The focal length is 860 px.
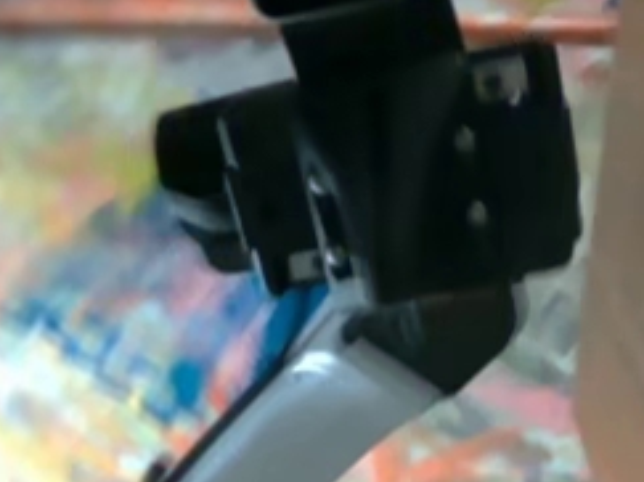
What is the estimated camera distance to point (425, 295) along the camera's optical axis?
0.213 meters

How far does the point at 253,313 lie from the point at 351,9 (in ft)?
3.753

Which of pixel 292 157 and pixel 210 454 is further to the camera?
pixel 210 454

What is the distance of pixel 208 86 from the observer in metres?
1.211

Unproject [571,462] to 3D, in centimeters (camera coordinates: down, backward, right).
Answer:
(37.6, -141.7, 42.4)

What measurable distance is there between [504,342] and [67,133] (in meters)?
1.036

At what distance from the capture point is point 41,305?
1396 mm

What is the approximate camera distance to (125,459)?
151.4cm

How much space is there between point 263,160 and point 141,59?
3.367ft

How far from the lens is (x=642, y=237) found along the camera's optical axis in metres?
0.756

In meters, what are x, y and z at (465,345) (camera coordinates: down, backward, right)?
(0.043, -0.348, 0.059)

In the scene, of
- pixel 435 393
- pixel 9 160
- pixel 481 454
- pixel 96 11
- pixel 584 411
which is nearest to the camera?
pixel 435 393

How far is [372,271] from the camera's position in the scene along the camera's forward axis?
0.191 metres

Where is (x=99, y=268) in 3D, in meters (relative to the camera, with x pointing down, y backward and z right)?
(0.044, -1.356, -0.336)

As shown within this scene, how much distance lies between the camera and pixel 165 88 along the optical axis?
3.998 feet

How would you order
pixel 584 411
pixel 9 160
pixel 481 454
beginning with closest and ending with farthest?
pixel 584 411
pixel 9 160
pixel 481 454

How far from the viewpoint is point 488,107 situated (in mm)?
237

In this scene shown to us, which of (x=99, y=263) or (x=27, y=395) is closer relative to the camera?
(x=99, y=263)

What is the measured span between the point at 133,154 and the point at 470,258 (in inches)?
42.67

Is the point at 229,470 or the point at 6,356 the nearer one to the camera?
the point at 229,470

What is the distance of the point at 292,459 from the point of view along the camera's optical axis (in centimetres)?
39.9

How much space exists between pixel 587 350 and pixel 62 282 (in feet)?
2.672

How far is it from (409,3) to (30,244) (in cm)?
121.2
